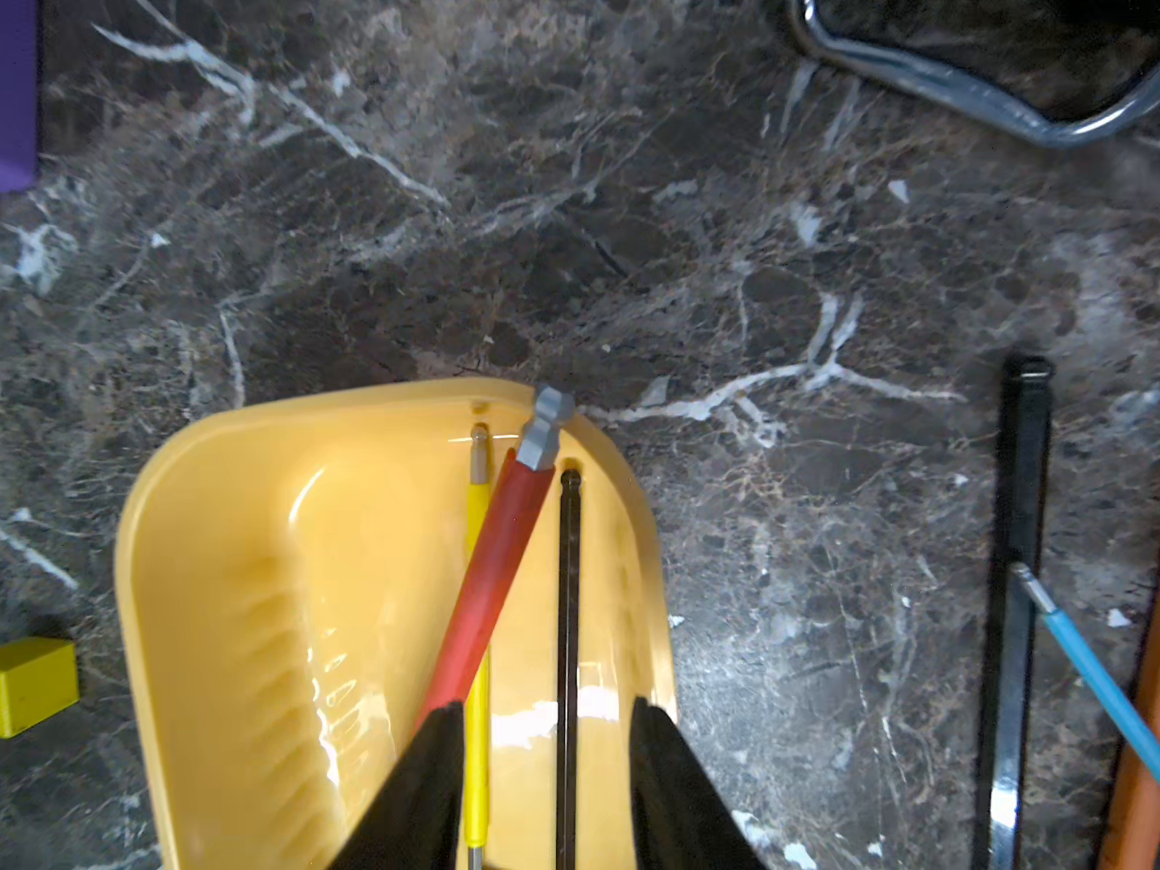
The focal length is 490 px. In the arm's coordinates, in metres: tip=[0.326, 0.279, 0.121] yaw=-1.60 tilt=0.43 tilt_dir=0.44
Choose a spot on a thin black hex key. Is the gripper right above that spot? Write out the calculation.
Thin black hex key: pixel (570, 589)
Going straight down, the gripper lands at: (593, 557)
Error right in the picture ≈ -0.009 m
Error up in the picture ≈ -0.011 m
Picture right, in the arm's axes = (cos(yaw), sin(yaw)) = (cos(-1.60), sin(-1.60)) = (-0.029, -1.000)
Picture up, in the arm's axes = (-sin(yaw), cos(yaw)) = (1.000, -0.029)
Move = error right · picture right + error up · picture up = -0.009 · (-0.029, -1.000) + (-0.011) · (1.000, -0.029) = (-0.011, 0.009) m
Goal = tip + move = (0.326, 0.279) + (-0.011, 0.009) = (0.315, 0.288) m
Length of the move = √((-0.011)² + 0.009²) = 0.014 m
Lined up (within 0.02 m)? 0.014 < 0.02, so yes
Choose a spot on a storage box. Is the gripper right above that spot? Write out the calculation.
Storage box: pixel (211, 603)
Going straight down, the gripper lands at: (593, 557)
Error right in the picture ≈ -0.135 m
Error up in the picture ≈ -0.012 m
Picture right, in the arm's axes = (cos(yaw), sin(yaw)) = (cos(-1.60), sin(-1.60)) = (-0.029, -1.000)
Picture up, in the arm's axes = (-sin(yaw), cos(yaw)) = (1.000, -0.029)
Move = error right · picture right + error up · picture up = -0.135 · (-0.029, -1.000) + (-0.012) · (1.000, -0.029) = (-0.008, 0.135) m
Goal = tip + move = (0.326, 0.279) + (-0.008, 0.135) = (0.318, 0.414) m
Length of the move = √((-0.008)² + 0.135²) = 0.135 m
Lined up (within 0.02 m)? 0.135 ≥ 0.02, so no
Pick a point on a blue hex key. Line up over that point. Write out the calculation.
Blue hex key: pixel (1117, 701)
Going straight down, the gripper lands at: (593, 557)
Error right in the picture ≈ 0.173 m
Error up in the picture ≈ -0.032 m
Picture right, in the arm's axes = (cos(yaw), sin(yaw)) = (cos(-1.60), sin(-1.60)) = (-0.029, -1.000)
Picture up, in the arm's axes = (-sin(yaw), cos(yaw)) = (1.000, -0.029)
Move = error right · picture right + error up · picture up = 0.173 · (-0.029, -1.000) + (-0.032) · (1.000, -0.029) = (-0.037, -0.172) m
Goal = tip + move = (0.326, 0.279) + (-0.037, -0.172) = (0.289, 0.107) m
Length of the move = √((-0.037)² + (-0.172)²) = 0.176 m
Lined up already (within 0.02 m)? 0.176 ≥ 0.02, so no
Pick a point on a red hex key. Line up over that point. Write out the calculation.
Red hex key: pixel (490, 574)
Going straight down, the gripper lands at: (593, 557)
Error right in the picture ≈ -0.023 m
Error up in the picture ≈ 0.011 m, after correcting for the viewing angle (in raw pixels, the point is below the landing spot)
Picture right, in the arm's axes = (cos(yaw), sin(yaw)) = (cos(-1.60), sin(-1.60)) = (-0.029, -1.000)
Picture up, in the arm's axes = (-sin(yaw), cos(yaw)) = (1.000, -0.029)
Move = error right · picture right + error up · picture up = -0.023 · (-0.029, -1.000) + 0.011 · (1.000, -0.029) = (0.012, 0.023) m
Goal = tip + move = (0.326, 0.279) + (0.012, 0.023) = (0.338, 0.302) m
Length of the move = √(0.012² + 0.023²) = 0.026 m
Lined up already (within 0.02 m)? 0.026 ≥ 0.02, so no
